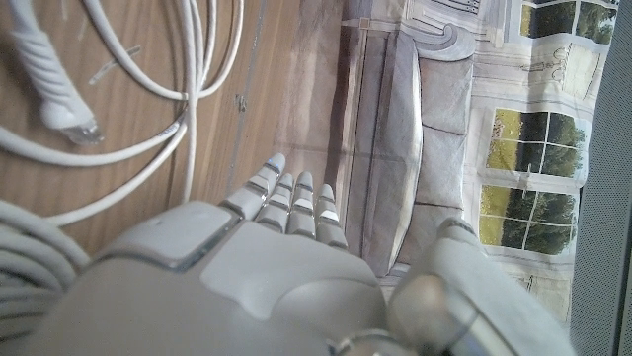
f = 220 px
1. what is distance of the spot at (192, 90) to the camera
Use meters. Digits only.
0.163
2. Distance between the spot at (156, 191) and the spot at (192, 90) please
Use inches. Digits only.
2.9
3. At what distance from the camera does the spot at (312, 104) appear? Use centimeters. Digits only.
57.7
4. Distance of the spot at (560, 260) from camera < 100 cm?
yes
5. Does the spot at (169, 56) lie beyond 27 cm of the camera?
no
